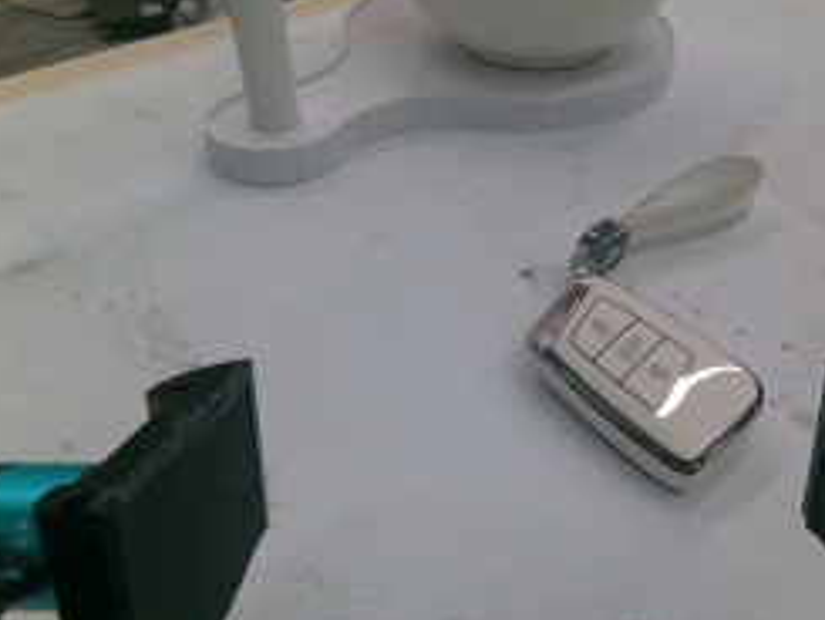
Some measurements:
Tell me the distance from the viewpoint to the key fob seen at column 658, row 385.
20.0 centimeters.
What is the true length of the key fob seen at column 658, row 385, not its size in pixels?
6.3 centimeters.
